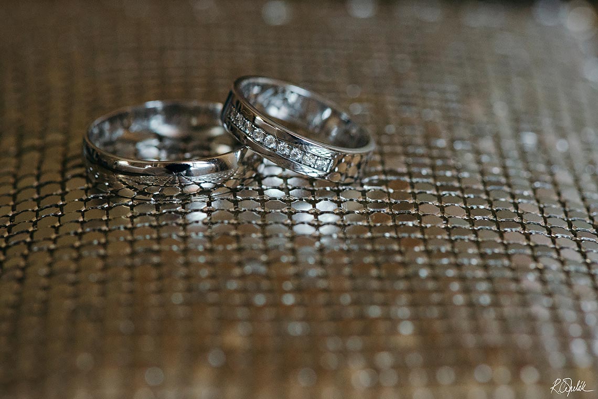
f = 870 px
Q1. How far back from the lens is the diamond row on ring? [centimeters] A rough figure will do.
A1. Estimated at 11 centimetres.

